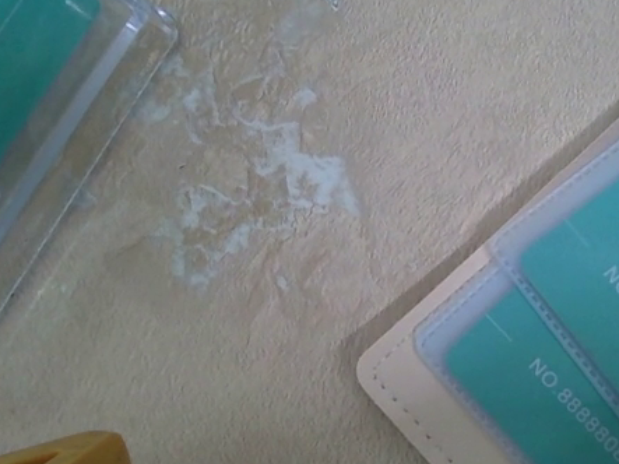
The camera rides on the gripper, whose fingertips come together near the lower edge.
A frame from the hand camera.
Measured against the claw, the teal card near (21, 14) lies left.
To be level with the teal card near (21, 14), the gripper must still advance 4.5 centimetres.
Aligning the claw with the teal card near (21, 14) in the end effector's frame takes 7.3 centimetres left and 6.7 centimetres up.
